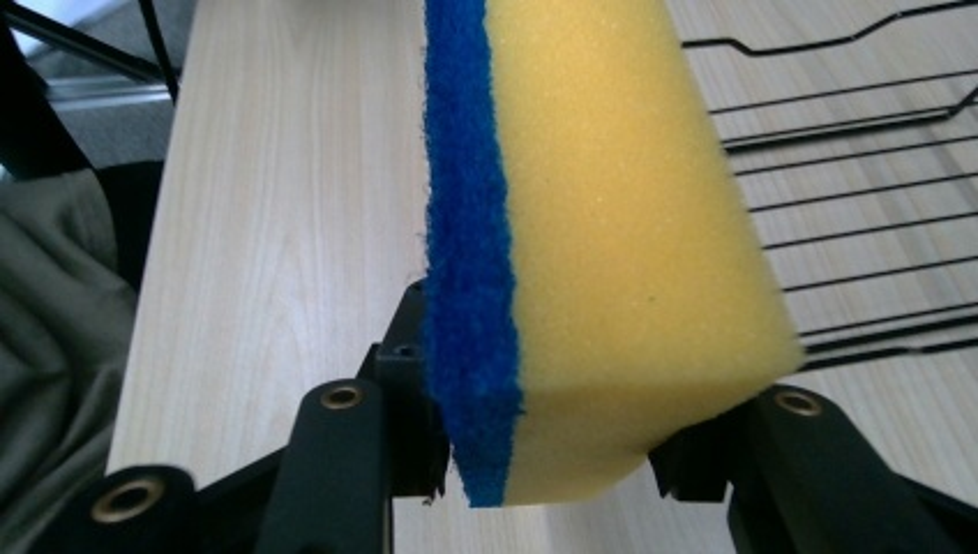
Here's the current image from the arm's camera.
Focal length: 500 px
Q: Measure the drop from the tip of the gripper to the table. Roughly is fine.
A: ~10 centimeters
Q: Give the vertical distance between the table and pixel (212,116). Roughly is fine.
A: ~0 centimeters
